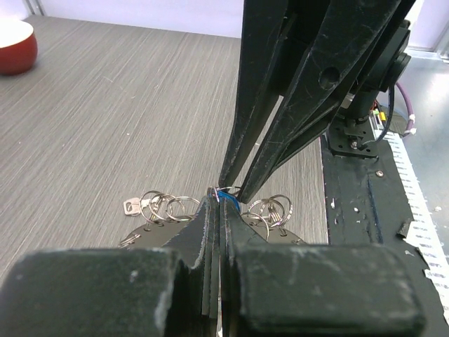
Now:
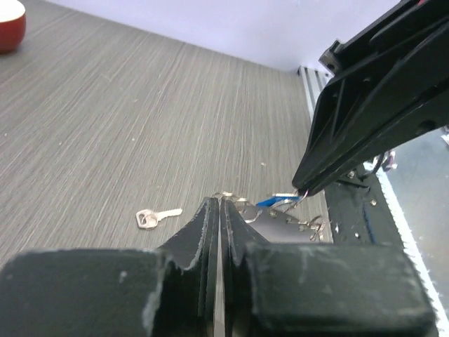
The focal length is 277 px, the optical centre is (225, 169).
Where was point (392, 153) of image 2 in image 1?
[411, 116]
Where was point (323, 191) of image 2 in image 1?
[321, 165]
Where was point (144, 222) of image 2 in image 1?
[131, 209]
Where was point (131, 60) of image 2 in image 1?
[133, 59]
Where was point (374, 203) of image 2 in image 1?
[381, 173]
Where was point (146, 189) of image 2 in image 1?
[136, 178]
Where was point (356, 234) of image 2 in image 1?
[356, 209]
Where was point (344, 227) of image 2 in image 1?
[341, 202]
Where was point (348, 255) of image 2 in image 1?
on the gripper
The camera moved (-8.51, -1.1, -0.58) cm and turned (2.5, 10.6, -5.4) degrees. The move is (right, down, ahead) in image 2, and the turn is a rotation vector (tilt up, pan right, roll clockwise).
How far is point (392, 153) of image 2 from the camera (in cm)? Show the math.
Same point in image 1: (411, 116)
Lens distortion: small
Corrected for the turn = (411, 116) rotated by (-2.5, -10.6, 5.4) degrees = (346, 147)
Disparity in x = 346 - 392 = -46 px
Pixels from centre = 346 - 225 = 121 px
Depth = (focal length × move right - pixels from centre × move ahead) / disparity = (277 × (-8.51) - 121 × (-0.58)) / (-46) = (-2357.27 - (-70.18)) / (-46) = -2287.09 / (-46) = 49.7 cm
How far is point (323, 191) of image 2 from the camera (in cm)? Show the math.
Same point in image 1: (321, 165)
Lens distortion: small
Corrected for the turn = (321, 165) rotated by (-2.5, -10.6, 5.4) degrees = (266, 183)
Disparity in x = 266 - 323 = -57 px
Pixels from centre = 266 - 225 = 41 px
Depth = (focal length × move right - pixels from centre × move ahead) / disparity = (277 × (-8.51) - 41 × (-0.58)) / (-57) = (-2357.27 - (-23.78)) / (-57) = -2333.49 / (-57) = 40.9 cm
